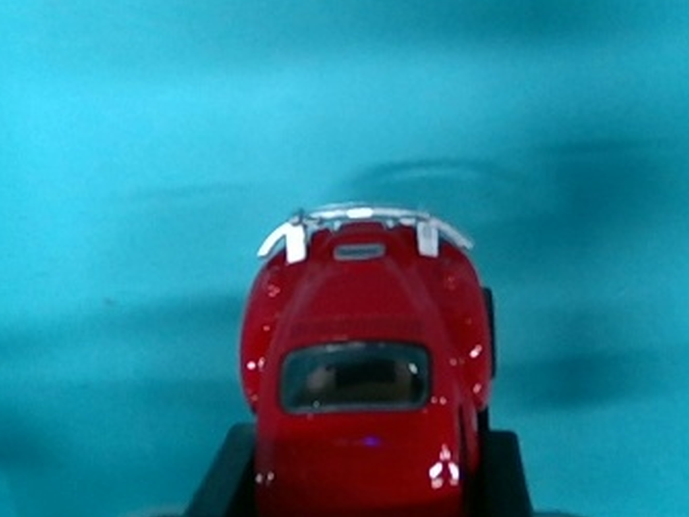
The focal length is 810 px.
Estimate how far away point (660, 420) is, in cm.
21.7
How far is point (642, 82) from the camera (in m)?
0.181
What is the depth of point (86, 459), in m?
0.214
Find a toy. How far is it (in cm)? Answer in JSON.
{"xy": [368, 341], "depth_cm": 13.4}
